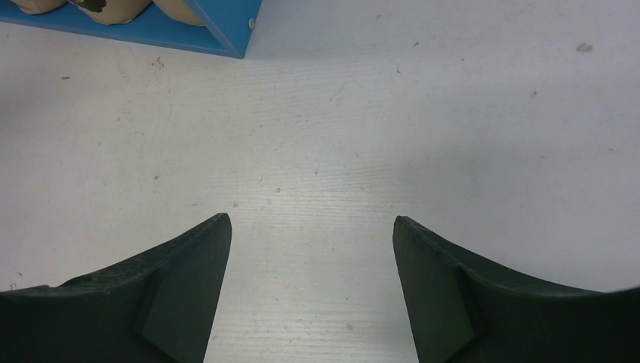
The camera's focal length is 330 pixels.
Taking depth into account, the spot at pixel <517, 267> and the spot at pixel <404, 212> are ninety-one millimetres apart.
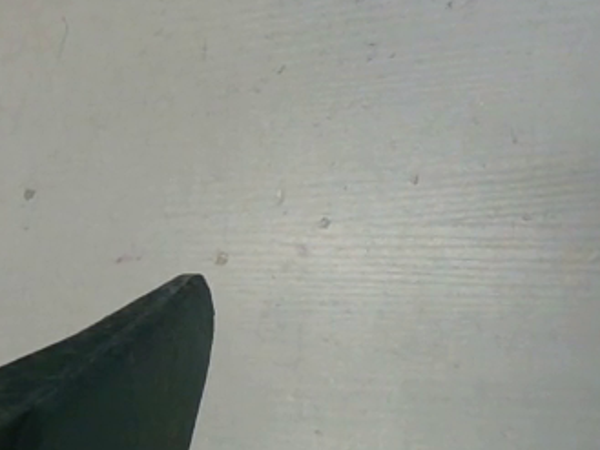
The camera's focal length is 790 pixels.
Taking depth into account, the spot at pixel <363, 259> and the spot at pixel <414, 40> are eighty-five millimetres apart.
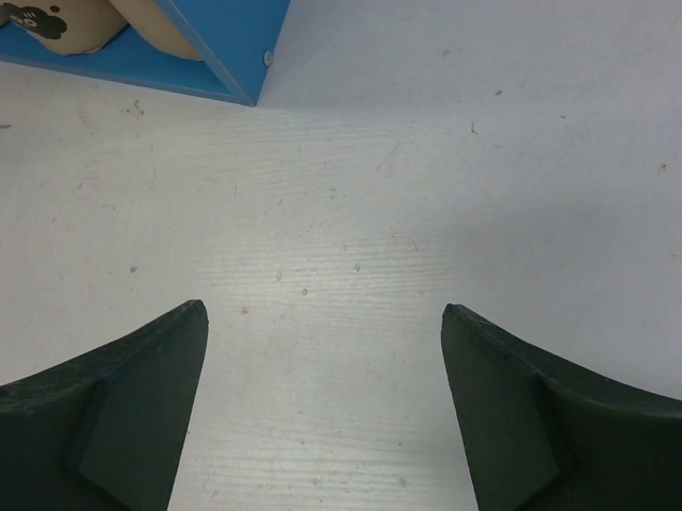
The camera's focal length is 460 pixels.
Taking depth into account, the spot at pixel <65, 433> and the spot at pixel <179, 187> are two hundred eighty-eight millimetres apart.
